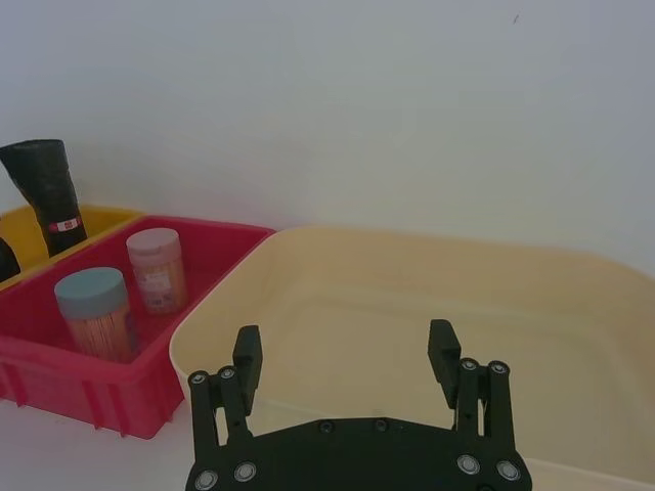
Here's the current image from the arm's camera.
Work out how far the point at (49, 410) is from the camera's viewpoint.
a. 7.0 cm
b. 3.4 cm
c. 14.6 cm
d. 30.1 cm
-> d
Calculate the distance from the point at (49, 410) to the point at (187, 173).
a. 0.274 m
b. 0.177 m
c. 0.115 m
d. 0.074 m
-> a
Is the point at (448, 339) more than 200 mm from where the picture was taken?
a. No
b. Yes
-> a
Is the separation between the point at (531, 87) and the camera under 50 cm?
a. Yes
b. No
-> a
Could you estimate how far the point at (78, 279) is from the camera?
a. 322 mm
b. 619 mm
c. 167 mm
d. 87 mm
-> a
